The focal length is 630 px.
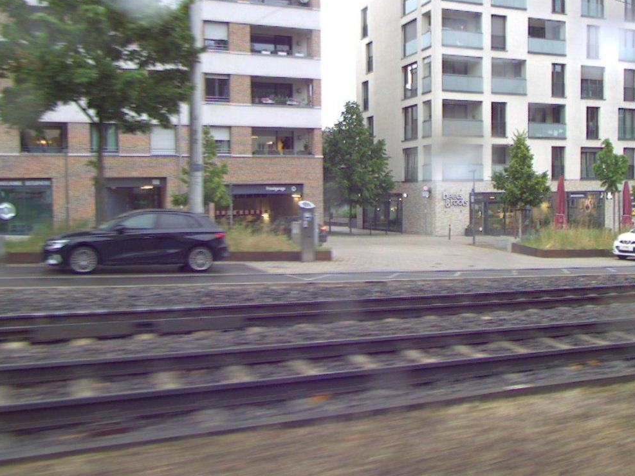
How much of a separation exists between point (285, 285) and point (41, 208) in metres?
26.1

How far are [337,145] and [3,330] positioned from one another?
112 feet

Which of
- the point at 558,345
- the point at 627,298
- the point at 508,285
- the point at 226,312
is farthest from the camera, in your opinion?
the point at 508,285

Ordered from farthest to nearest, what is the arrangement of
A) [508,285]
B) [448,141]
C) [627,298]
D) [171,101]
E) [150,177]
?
[448,141] > [150,177] > [171,101] > [508,285] > [627,298]

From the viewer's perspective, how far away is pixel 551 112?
154 feet

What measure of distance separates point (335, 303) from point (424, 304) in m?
1.62

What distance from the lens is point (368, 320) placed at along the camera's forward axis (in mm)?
8054

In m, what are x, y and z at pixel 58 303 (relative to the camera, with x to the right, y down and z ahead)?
(-3.77, 0.92, 9.38)

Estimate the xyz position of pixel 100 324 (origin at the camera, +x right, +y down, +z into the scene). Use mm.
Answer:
(-2380, 912, 7055)

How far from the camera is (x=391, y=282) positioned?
1306 cm

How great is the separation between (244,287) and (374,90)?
40.0 meters

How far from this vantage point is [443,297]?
1105 cm

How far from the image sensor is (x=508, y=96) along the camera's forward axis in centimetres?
4359

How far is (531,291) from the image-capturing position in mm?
12080

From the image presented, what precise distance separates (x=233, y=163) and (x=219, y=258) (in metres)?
22.1

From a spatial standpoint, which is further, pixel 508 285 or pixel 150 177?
pixel 150 177

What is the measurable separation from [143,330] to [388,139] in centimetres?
4174

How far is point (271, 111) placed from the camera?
37666mm

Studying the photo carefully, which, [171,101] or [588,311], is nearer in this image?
[588,311]

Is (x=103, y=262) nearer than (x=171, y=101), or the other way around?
(x=103, y=262)

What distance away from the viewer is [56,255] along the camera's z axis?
1432 centimetres

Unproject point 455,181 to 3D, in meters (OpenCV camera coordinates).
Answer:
(9.33, -3.71, 42.41)

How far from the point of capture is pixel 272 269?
15976 millimetres
